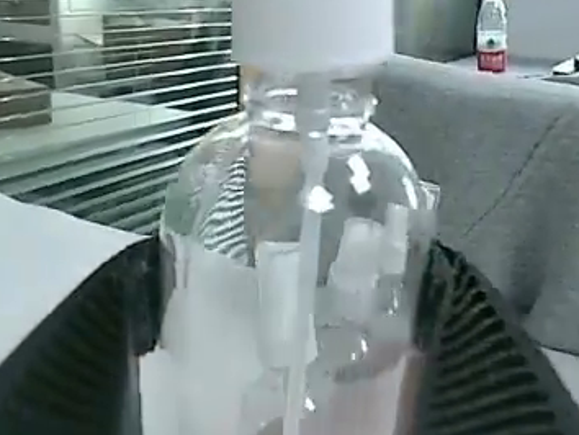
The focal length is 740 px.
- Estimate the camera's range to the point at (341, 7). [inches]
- 4 inches
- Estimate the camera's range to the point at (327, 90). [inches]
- 4 inches
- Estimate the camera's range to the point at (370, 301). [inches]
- 5 inches
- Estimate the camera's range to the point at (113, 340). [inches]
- 4 inches
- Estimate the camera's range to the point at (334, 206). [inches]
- 4 inches
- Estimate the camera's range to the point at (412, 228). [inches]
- 5 inches
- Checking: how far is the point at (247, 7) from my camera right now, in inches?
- 4 inches
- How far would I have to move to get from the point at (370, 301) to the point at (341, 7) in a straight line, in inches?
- 2 inches
